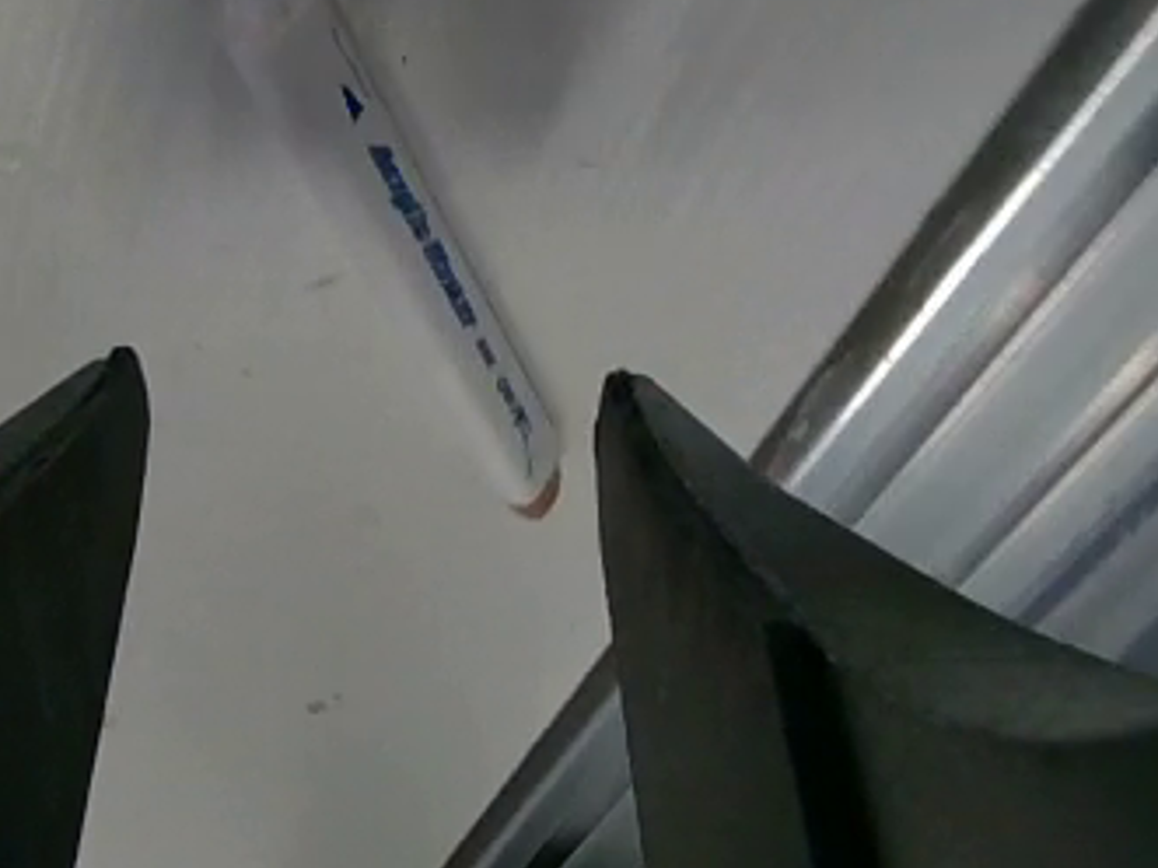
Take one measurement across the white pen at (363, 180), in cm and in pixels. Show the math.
Actual size ≈ 1.3 cm
Edges: (323, 205), (408, 155)
Size in the image = √((408 − 323)² + (205 − 155)²) = 99 px
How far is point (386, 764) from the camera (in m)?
0.269
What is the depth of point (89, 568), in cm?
12.6
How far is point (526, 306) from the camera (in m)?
0.193
